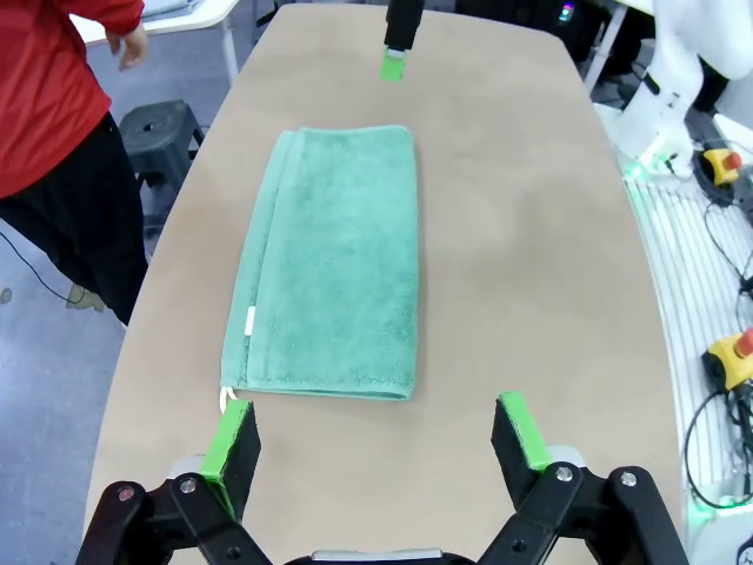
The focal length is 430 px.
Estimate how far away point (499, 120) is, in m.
0.58
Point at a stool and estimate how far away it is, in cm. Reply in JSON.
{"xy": [158, 132], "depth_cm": 120.2}
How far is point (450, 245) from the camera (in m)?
0.46
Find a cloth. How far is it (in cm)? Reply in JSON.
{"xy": [327, 279], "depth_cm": 43.2}
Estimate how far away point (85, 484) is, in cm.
105.7
